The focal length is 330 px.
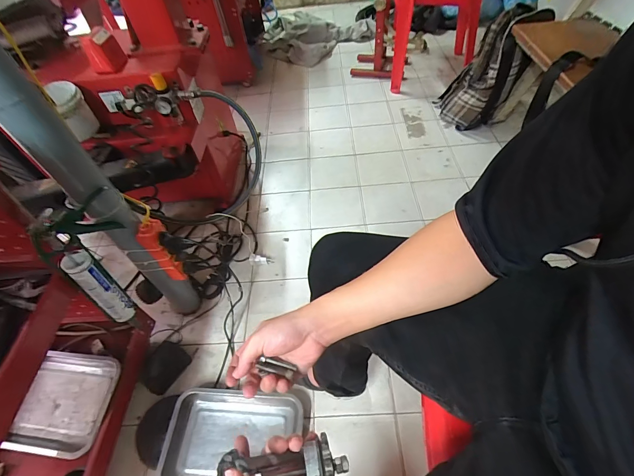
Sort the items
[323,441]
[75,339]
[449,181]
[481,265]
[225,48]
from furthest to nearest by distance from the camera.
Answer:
[225,48], [449,181], [75,339], [481,265], [323,441]

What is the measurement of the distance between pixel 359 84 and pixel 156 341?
1663mm

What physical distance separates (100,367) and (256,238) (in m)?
0.584

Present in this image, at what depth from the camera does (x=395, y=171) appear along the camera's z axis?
1.362 meters

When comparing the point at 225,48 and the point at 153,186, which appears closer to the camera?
the point at 153,186

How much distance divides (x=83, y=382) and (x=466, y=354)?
94.2 centimetres

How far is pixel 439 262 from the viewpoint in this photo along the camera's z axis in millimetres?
356

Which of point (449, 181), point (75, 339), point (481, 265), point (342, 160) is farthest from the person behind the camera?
point (342, 160)

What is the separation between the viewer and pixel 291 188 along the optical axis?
1354 millimetres

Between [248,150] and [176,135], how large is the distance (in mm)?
509

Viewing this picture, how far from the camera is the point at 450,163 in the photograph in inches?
53.77

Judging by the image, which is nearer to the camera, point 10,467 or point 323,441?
point 323,441

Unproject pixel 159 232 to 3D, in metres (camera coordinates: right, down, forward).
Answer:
(-0.367, -0.012, 0.756)

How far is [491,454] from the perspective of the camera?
310 millimetres

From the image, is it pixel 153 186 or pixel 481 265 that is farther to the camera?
pixel 153 186

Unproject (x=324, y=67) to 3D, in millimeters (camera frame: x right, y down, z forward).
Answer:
(45, -1088, 2073)

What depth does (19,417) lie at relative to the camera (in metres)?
0.824

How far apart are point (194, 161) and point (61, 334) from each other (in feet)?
2.084

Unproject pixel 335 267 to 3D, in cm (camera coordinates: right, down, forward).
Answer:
(2.7, 4.3, 47.4)

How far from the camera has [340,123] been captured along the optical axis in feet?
5.333

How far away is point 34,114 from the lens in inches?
20.29

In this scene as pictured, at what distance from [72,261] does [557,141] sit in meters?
0.791

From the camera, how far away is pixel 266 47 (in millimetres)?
2265
